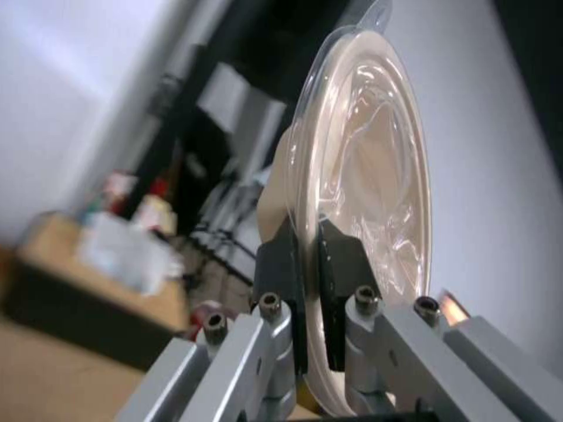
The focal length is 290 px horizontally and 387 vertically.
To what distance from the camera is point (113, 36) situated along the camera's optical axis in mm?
366

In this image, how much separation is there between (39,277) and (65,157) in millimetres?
122

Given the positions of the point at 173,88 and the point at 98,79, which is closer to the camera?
the point at 98,79

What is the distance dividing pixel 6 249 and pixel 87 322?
0.394ft

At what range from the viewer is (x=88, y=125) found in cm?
38.7

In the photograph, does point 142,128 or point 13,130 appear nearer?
point 13,130

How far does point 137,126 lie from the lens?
57.5cm

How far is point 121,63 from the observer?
380mm

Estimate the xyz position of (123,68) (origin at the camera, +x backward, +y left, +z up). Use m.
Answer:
(-0.390, 0.219, 0.152)

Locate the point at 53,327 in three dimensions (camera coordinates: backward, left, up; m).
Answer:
(-0.375, 0.305, -0.114)

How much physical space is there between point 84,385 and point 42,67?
1.033ft

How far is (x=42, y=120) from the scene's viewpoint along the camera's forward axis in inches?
14.17

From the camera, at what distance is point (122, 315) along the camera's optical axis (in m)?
0.406

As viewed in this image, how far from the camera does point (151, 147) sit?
0.560m

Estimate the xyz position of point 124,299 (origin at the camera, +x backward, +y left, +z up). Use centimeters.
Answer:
(-41.5, 23.1, -9.4)

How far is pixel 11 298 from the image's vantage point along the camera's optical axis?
0.348 metres

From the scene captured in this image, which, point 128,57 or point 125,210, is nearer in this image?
point 128,57

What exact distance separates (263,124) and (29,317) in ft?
2.632

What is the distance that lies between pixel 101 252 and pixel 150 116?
0.241 meters

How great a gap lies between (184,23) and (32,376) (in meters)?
0.464

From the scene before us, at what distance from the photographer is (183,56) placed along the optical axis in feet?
1.768
